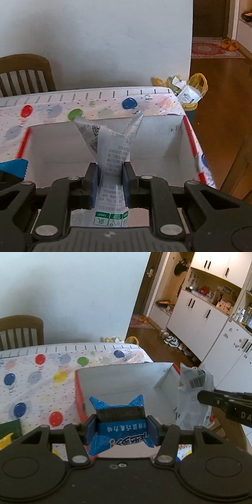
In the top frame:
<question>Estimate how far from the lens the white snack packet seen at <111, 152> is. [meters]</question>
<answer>Approx. 0.14m</answer>
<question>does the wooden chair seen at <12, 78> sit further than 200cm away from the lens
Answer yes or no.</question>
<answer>No</answer>
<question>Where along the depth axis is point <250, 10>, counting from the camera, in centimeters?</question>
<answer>Approx. 205cm</answer>
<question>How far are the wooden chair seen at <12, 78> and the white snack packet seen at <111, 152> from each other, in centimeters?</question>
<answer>Approx. 95cm</answer>
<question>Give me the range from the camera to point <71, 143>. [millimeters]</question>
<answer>Approx. 374mm</answer>
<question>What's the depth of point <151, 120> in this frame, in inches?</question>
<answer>Approx. 14in</answer>
